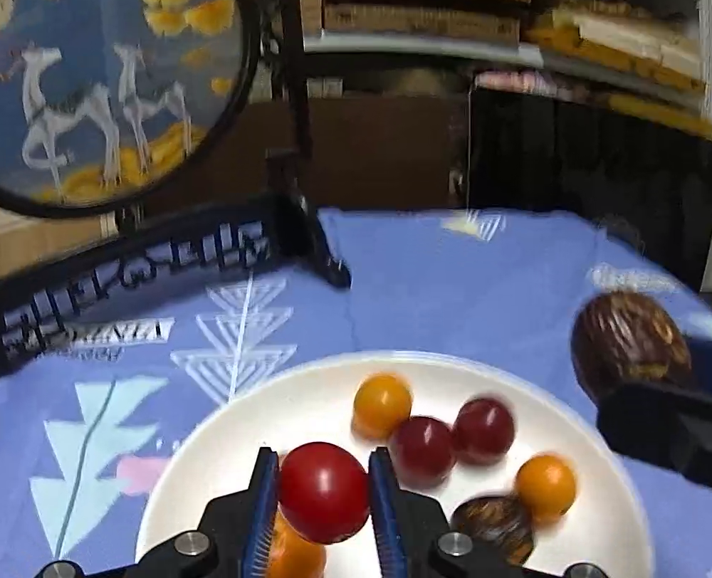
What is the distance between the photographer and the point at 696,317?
15.25 inches

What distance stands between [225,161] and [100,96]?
80.9 centimetres

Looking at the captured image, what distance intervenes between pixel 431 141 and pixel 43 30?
98.9cm

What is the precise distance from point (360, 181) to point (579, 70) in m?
0.77

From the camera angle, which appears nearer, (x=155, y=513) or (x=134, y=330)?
(x=155, y=513)

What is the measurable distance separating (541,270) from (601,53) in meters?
0.96

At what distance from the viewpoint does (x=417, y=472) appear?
0.22 metres

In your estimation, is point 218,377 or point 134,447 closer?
point 134,447

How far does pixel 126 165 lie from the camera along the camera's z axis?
337mm

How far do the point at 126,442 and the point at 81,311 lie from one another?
166mm

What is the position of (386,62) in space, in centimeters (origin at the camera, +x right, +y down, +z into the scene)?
(9.4, -62.4, 108.9)

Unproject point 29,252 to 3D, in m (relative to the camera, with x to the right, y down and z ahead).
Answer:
(-0.937, -0.144, 1.015)

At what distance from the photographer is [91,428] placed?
26.3 centimetres

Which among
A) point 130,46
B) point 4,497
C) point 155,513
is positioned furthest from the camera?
point 130,46

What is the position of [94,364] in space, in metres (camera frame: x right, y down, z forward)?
(-0.229, 0.060, 0.330)

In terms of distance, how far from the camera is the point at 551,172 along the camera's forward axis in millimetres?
1079

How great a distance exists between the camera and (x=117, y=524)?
7.82 inches

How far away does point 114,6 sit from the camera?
10.71 inches

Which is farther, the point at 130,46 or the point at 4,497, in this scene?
the point at 130,46

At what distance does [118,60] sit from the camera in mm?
296

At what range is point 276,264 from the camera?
0.50 meters

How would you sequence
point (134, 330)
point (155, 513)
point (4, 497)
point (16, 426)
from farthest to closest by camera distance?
point (134, 330)
point (16, 426)
point (4, 497)
point (155, 513)

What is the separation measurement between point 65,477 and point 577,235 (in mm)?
659
